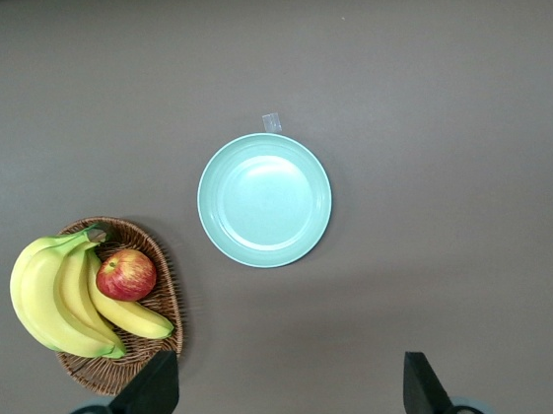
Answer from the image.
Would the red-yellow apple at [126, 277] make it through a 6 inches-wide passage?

yes

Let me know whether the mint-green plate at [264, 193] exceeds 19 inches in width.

no

